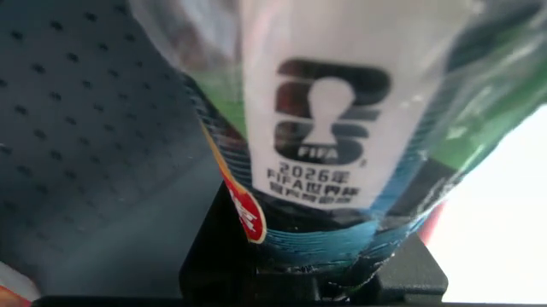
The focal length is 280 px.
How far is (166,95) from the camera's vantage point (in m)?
0.302

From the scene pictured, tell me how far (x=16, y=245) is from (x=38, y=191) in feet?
0.176

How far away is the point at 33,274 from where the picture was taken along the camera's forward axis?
26.4cm

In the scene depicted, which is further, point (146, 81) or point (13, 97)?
point (146, 81)

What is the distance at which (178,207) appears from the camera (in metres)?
0.337

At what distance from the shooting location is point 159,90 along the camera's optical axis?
0.292 m

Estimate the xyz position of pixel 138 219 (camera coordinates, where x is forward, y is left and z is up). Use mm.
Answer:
(321, 156, -72)

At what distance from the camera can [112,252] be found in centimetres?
29.1

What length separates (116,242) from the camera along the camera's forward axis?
11.76 inches

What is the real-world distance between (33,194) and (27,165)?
0.093 feet

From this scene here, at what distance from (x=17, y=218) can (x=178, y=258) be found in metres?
0.142

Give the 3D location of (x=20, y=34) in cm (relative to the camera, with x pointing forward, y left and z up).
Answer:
(18.8, 17.2, 8.4)

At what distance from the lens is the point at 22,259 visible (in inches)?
9.93

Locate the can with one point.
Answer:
(333, 127)

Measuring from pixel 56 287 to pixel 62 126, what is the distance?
0.511 ft

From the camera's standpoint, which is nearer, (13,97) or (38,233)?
(13,97)

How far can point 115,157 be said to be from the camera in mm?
284
